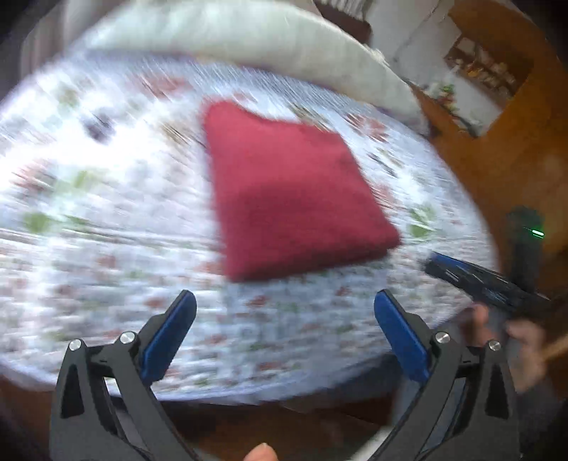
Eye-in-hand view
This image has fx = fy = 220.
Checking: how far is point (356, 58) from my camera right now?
60.2 cm
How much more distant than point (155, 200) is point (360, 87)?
50.4 cm
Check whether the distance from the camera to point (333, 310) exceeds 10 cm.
yes
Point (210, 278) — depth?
18.5 cm
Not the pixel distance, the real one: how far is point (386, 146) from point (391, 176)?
17.0 cm
